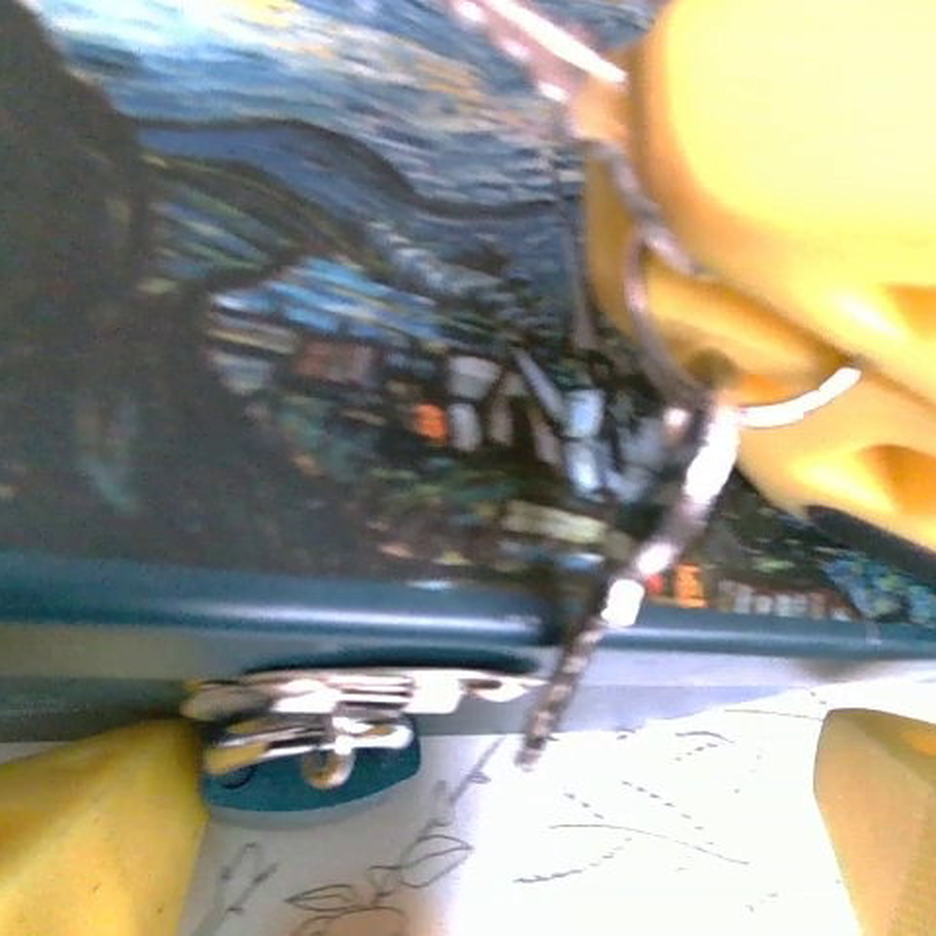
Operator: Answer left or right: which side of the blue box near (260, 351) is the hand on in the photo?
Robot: right
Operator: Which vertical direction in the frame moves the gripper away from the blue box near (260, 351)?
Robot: down
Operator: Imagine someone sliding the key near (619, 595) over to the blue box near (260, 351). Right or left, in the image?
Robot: left
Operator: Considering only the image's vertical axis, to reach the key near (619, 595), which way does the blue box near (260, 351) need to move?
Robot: down
